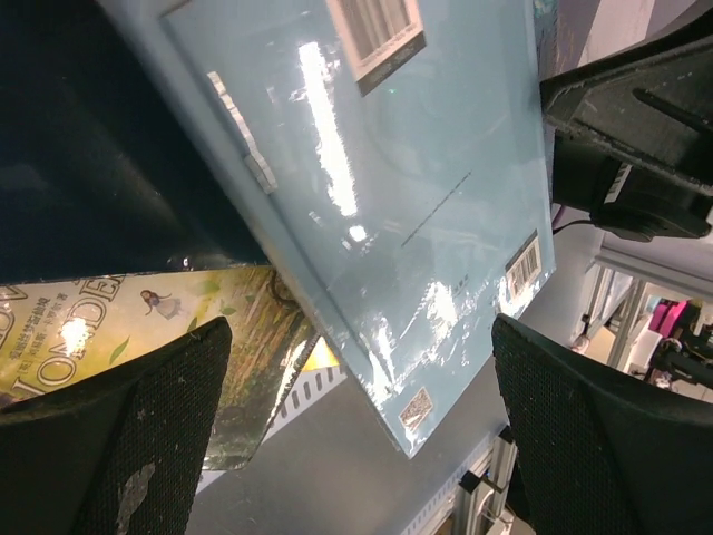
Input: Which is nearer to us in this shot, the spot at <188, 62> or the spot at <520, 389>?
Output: The spot at <188, 62>
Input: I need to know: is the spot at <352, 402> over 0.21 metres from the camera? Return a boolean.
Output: True
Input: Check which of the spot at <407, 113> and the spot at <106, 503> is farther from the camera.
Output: The spot at <407, 113>
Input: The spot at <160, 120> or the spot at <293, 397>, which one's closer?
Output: The spot at <160, 120>
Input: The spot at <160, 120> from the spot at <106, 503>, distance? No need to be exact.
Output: 0.10 metres
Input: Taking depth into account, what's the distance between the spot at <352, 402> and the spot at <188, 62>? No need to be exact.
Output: 0.31 metres
